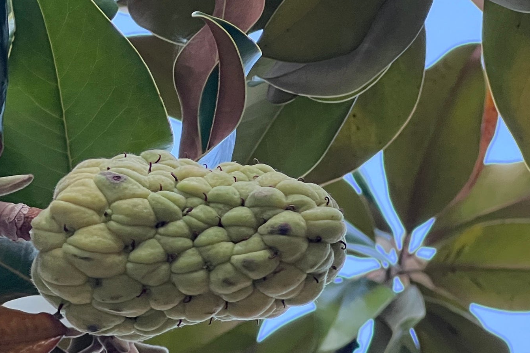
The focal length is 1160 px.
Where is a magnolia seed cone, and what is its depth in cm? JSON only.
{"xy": [181, 243], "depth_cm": 37.3}
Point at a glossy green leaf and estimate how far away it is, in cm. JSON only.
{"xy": [68, 84], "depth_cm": 45.0}
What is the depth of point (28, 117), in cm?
45.3
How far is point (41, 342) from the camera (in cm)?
46.0
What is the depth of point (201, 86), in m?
0.466
